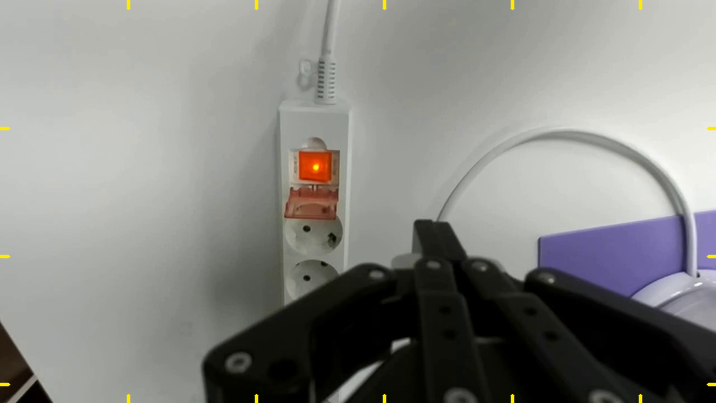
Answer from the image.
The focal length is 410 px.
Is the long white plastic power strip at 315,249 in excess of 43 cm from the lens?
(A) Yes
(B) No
B

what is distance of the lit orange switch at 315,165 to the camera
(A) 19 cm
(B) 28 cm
B

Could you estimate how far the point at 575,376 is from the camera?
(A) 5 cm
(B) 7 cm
B

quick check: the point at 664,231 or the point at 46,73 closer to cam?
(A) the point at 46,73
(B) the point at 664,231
A

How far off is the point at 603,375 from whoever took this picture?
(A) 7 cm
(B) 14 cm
A

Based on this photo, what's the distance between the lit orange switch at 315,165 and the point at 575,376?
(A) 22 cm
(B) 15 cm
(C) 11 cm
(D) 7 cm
A

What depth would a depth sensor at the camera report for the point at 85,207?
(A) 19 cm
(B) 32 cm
B

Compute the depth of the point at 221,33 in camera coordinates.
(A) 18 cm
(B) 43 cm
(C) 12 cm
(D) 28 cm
D

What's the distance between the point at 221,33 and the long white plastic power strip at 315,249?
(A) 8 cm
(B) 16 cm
B

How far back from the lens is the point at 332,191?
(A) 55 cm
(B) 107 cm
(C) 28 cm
C

